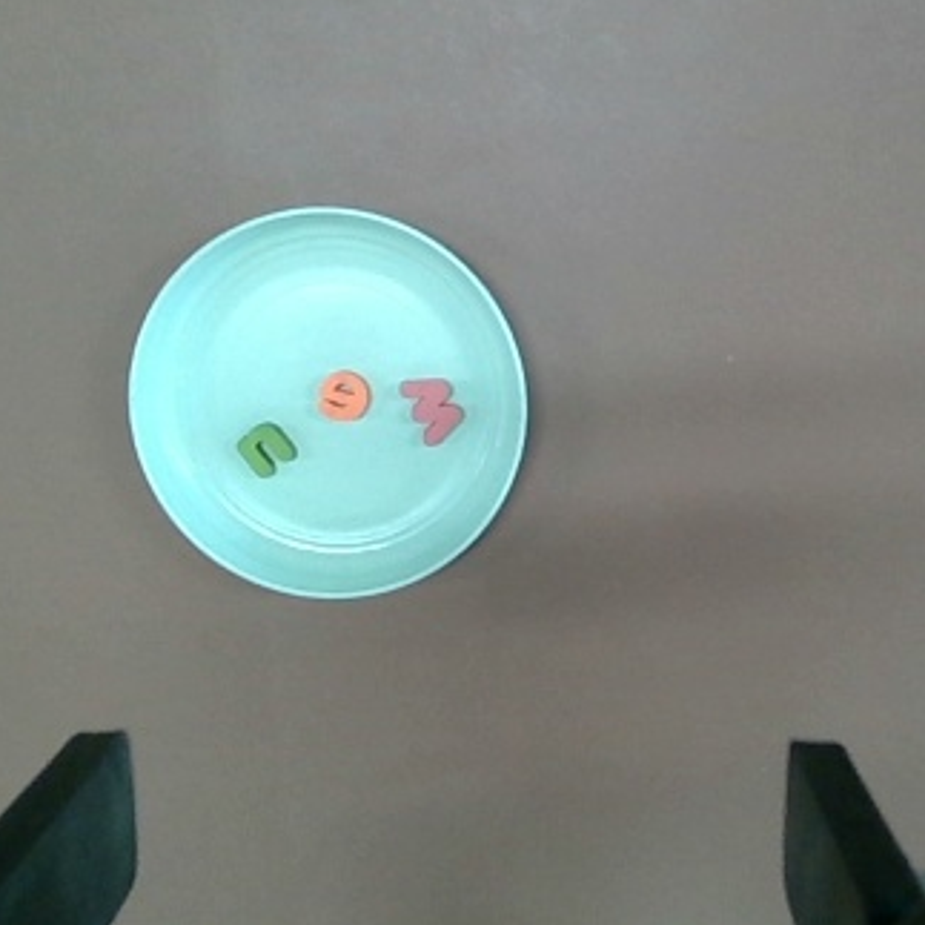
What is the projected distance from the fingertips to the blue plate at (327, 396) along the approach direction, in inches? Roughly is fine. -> approx. 16 in
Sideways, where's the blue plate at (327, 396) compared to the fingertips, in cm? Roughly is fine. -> left: 9 cm
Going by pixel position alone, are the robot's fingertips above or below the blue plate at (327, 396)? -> below
